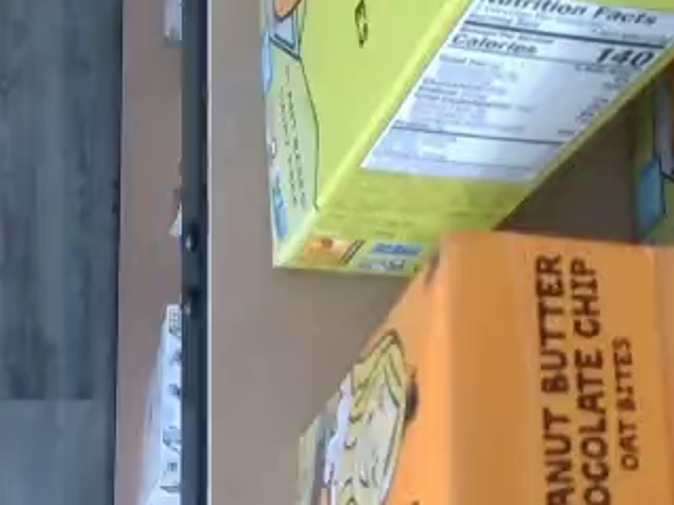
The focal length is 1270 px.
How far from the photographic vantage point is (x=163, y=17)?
3.647 feet

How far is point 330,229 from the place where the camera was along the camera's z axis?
0.319 metres

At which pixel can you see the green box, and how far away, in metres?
[480,22], 0.229 metres

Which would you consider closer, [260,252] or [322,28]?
[322,28]

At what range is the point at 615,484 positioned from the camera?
7.34 inches

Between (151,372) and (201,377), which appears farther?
(151,372)

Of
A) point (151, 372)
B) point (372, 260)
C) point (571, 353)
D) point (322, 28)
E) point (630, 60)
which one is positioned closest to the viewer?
point (571, 353)

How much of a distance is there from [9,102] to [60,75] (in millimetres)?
52

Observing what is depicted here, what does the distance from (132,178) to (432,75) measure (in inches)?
32.66

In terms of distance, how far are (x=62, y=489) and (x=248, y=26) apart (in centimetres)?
73.0

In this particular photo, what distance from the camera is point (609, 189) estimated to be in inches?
14.87

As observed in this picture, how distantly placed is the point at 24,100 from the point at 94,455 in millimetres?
324

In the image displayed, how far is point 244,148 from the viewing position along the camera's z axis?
0.362m

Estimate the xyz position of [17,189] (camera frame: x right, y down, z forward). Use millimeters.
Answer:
(-275, -54, 1108)

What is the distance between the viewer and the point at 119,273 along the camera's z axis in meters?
1.020

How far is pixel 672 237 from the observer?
1.151ft

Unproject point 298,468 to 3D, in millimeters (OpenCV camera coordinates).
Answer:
(-10, 56, 327)

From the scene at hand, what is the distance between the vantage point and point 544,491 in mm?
185
